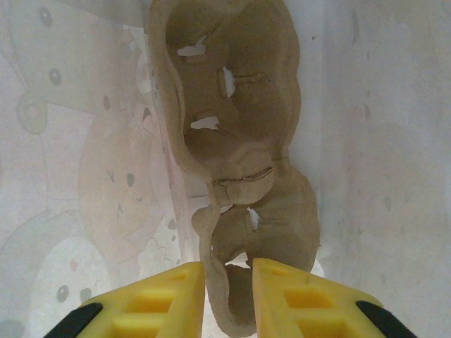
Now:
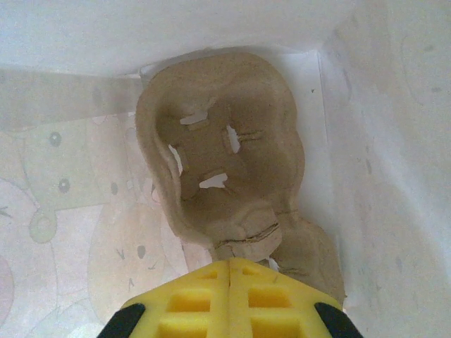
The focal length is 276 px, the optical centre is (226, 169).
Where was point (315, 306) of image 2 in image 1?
on the gripper
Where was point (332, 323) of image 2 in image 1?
on the gripper
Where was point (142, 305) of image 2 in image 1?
on the gripper
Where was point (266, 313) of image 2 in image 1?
on the gripper
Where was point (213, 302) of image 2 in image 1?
on the gripper
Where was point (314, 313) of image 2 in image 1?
on the gripper
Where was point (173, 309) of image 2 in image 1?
on the gripper
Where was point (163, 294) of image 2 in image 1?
on the gripper
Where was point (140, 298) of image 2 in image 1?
on the gripper
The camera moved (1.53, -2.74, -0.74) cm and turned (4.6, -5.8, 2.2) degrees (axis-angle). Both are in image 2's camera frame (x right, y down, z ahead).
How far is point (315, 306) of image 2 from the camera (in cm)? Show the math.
In image 1: it moves with the camera, so can't triangulate
Depth by eye ≈ 6.1 cm
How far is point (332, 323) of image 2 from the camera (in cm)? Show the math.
In image 1: it moves with the camera, so can't triangulate
Depth by eye ≈ 5.5 cm
